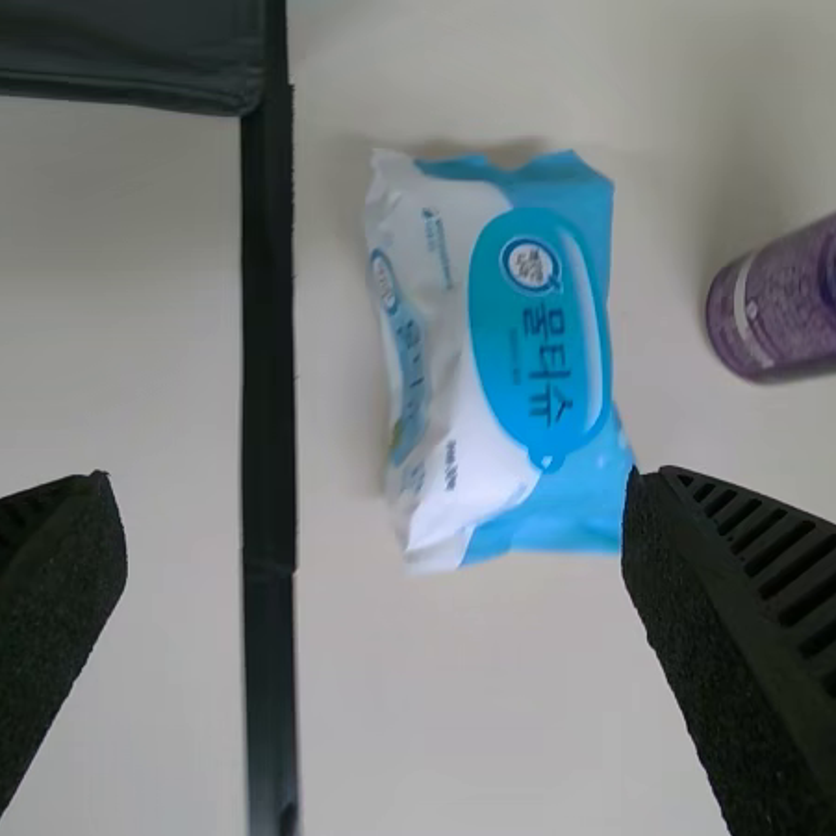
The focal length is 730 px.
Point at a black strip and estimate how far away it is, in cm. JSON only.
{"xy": [269, 399], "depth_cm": 26.2}
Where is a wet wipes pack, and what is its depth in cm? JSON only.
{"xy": [488, 260], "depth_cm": 22.6}
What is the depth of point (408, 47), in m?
0.283
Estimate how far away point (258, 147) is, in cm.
26.7
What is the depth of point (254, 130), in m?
0.267
